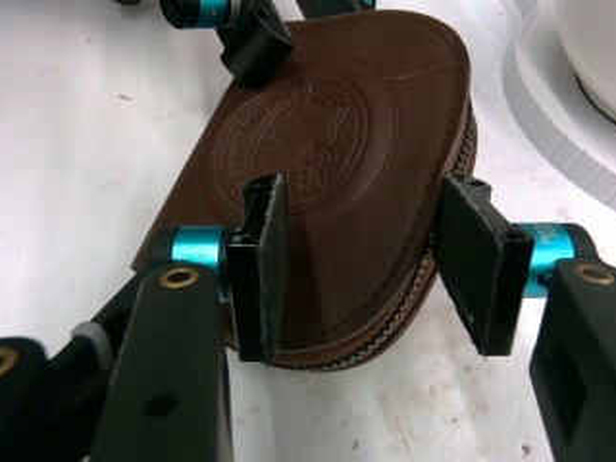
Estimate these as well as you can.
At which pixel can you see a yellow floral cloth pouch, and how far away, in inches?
This image doesn't seem to have a yellow floral cloth pouch in it.
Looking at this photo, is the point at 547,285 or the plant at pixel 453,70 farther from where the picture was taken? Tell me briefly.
I don't see the plant anywhere in the frame.
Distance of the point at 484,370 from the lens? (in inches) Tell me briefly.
The z-distance from the camera to the point at 484,370 is 5.1 in.
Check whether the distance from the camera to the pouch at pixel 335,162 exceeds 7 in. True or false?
False
